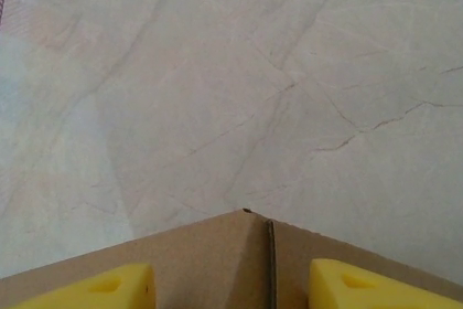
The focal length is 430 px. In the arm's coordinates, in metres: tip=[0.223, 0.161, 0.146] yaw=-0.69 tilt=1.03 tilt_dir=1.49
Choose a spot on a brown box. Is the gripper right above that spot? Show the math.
Brown box: at (230, 270)
Where the gripper would land: (231, 284)
Gap right in the image: about 0.004 m
Gap up in the image: about 0.002 m
Image right, in the arm's axes = (cos(yaw), sin(yaw)) = (cos(-0.69), sin(-0.69)) = (0.771, -0.637)
Image up, in the arm's axes = (-sin(yaw), cos(yaw)) = (0.637, 0.771)
Move = gap right * image right + gap up * image up = 0.004 * (0.771, -0.637) + 0.002 * (0.637, 0.771) = (0.004, -0.001) m
Target = tip + move = (0.223, 0.161) + (0.004, -0.001) = (0.227, 0.160) m
Distance to move = sqrt(0.004^2 + (-0.001)^2) = 0.004 m
Lined up (within 0.02 m)? 0.004 < 0.02, so yes
